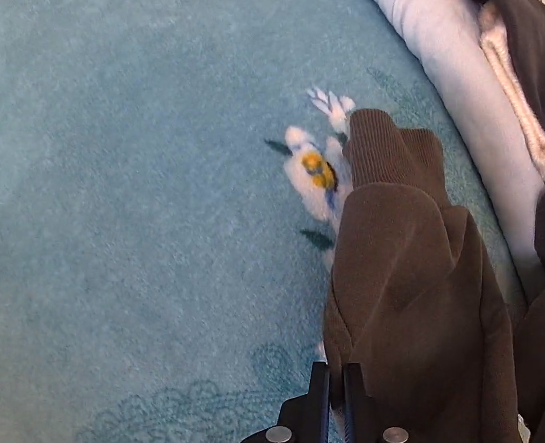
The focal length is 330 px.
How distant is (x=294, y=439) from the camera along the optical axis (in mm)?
67

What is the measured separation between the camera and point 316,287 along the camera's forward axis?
0.16 m

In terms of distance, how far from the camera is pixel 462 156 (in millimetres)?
247

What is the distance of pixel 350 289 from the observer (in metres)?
0.12

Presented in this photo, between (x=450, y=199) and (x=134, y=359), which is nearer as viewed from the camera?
(x=134, y=359)

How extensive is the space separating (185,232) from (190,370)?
0.200 feet

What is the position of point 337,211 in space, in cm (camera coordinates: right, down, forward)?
(3.7, -0.6, 18.1)

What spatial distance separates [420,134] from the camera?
0.621ft

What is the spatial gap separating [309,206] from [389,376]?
0.10 meters

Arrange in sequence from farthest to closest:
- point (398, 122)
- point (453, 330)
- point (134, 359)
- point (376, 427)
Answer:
point (398, 122) → point (453, 330) → point (134, 359) → point (376, 427)

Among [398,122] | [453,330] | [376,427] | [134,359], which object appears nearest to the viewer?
[376,427]

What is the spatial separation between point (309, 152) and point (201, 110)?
0.07 metres

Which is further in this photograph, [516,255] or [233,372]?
[516,255]

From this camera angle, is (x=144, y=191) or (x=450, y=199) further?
(x=450, y=199)

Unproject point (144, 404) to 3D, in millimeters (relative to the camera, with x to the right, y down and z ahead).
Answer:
(-58, 74, 116)

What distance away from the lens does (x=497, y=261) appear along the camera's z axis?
23.8 cm

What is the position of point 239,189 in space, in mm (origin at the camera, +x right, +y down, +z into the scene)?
(-16, -16, 160)

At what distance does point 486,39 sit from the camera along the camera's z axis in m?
0.23

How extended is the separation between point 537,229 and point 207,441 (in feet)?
0.98

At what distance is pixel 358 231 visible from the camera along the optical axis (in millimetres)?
135

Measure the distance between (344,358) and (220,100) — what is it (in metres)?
0.14

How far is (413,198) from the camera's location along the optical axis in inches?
5.57

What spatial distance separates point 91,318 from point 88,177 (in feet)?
0.20
